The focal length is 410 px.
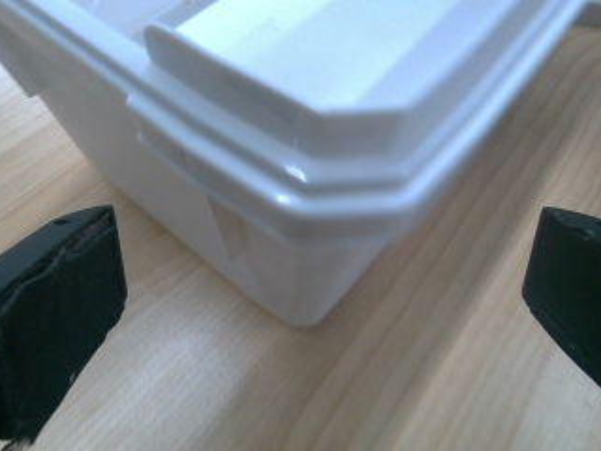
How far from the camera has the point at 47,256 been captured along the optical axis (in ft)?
0.211

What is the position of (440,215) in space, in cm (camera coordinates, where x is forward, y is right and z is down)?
(21.7, 7.4, -0.5)

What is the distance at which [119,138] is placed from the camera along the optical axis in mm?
148

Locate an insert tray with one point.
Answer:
[295,64]

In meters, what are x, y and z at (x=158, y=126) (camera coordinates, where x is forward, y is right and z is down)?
(0.089, -0.031, -0.022)

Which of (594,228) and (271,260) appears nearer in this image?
(594,228)

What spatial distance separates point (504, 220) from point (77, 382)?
219 millimetres

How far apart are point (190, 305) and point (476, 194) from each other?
161mm

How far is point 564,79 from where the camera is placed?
268 mm

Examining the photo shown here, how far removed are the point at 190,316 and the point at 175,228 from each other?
1.63 inches

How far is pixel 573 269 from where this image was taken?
7.3 centimetres

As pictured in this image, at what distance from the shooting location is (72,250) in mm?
69

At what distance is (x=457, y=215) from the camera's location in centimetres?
21.7

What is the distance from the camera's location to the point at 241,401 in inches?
6.73

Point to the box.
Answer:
[277, 188]

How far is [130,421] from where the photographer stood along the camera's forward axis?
165mm

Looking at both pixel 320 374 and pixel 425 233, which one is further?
pixel 425 233

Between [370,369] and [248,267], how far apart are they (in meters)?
0.072

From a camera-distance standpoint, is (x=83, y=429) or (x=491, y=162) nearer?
(x=83, y=429)
